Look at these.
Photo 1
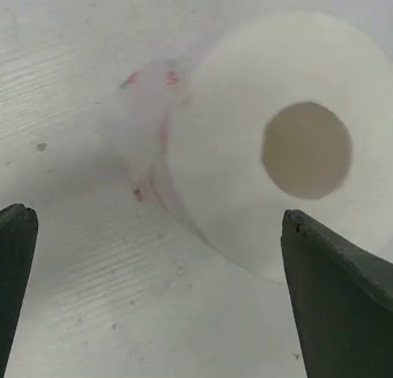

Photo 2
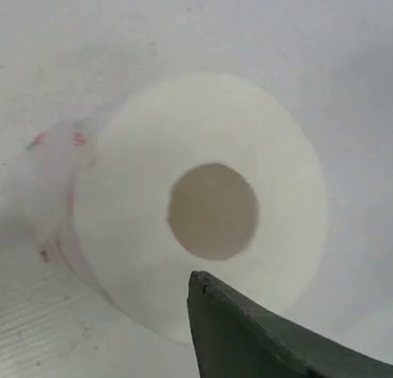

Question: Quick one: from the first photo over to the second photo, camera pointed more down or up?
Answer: Up.

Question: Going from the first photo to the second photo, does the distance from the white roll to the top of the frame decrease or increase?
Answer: Increase.

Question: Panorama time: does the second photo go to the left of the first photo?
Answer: No.

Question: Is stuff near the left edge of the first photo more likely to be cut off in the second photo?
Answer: Yes.

